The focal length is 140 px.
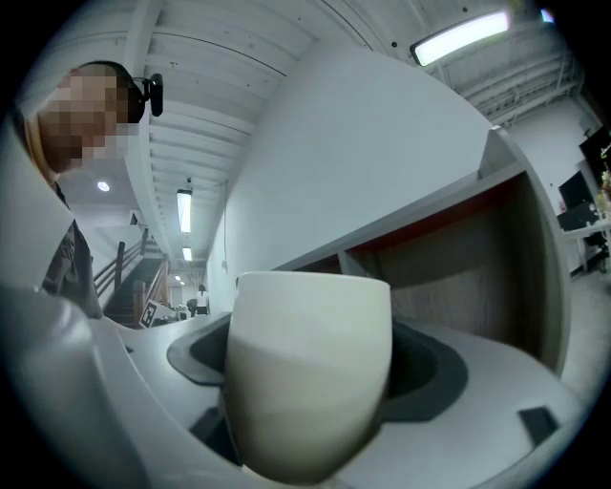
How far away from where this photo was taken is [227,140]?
1349 mm

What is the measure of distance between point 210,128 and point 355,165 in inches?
68.75

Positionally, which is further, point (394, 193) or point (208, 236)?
point (208, 236)

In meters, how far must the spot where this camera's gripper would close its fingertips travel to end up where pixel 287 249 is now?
0.48

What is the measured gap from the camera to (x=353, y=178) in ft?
1.18

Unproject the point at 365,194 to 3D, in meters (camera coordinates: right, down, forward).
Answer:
(0.145, -0.123, 0.333)

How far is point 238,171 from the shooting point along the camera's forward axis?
4.654 ft

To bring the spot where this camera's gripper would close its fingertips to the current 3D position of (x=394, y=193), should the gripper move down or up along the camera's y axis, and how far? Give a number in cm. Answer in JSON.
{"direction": "up", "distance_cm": 16.3}

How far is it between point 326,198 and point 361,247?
10.55 inches

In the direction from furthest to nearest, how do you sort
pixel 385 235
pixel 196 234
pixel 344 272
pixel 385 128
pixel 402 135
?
pixel 196 234 → pixel 385 128 → pixel 402 135 → pixel 344 272 → pixel 385 235

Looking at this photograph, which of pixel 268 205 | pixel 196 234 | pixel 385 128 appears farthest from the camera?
pixel 196 234

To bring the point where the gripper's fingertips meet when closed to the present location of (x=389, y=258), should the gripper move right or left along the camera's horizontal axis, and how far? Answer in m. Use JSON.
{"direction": "right", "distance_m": 0.179}

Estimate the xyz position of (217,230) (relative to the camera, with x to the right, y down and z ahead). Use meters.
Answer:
(-1.569, -0.229, 2.286)

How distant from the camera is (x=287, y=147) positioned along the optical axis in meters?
0.64

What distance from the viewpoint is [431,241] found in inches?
8.35

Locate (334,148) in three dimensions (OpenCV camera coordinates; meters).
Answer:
(0.090, -0.308, 0.413)

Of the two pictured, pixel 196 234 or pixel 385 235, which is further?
pixel 196 234

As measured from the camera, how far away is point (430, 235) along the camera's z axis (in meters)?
0.21

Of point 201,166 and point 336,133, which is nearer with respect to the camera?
point 336,133

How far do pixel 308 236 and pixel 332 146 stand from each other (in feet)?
1.02

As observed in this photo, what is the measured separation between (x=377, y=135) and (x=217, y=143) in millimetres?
1845

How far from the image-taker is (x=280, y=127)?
2.382 feet

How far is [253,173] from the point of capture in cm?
99.3

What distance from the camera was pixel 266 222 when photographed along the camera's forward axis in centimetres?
74.4

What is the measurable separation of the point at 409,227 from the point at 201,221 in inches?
137.28

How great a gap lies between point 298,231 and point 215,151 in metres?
1.78

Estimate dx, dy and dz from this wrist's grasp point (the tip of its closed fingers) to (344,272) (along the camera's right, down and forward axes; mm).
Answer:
(61, -11, 97)
